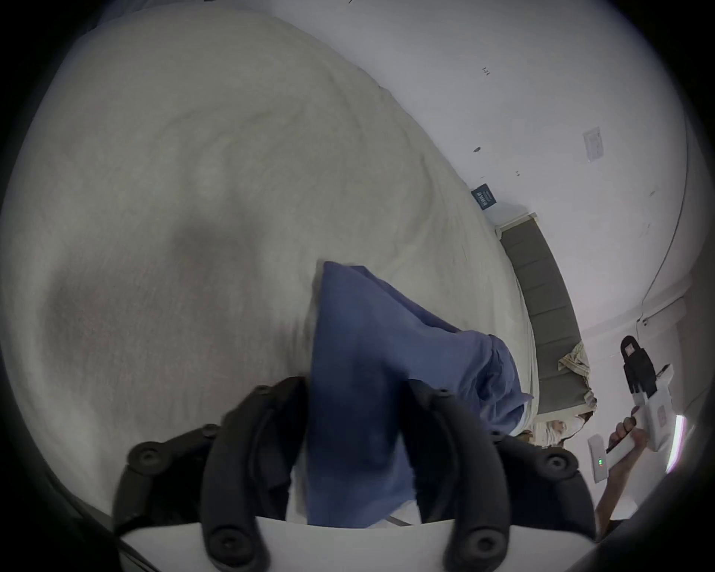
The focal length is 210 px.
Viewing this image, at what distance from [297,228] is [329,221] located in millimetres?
31

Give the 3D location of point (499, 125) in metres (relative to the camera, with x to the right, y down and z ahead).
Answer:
(0.708, -0.809, 0.692)

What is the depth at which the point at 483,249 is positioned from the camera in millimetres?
560

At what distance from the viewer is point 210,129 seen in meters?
0.098

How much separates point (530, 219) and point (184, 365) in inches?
63.02

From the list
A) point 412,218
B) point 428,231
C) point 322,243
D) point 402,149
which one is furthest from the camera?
point 402,149

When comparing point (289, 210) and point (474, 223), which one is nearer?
point (289, 210)

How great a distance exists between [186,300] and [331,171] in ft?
0.512

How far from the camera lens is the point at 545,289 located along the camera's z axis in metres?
0.825

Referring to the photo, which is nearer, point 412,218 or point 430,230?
point 412,218

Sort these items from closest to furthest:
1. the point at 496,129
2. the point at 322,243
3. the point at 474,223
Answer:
the point at 322,243, the point at 474,223, the point at 496,129

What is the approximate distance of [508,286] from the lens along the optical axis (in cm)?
74.7

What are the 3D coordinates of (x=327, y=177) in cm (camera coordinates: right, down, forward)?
(-2.6, -9.5, 16.6)

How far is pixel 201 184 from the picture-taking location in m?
0.090

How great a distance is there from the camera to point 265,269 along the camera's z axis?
10.8 cm

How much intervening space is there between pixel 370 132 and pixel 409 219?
163 millimetres

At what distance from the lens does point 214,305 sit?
84mm

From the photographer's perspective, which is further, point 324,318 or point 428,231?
point 428,231

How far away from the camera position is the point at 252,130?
123mm

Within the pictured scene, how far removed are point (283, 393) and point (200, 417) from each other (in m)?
0.040

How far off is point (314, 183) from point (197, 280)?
0.115 m

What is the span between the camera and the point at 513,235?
3.580 ft

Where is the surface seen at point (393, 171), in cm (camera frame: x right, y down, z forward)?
(5.0, -16.2, 26.8)
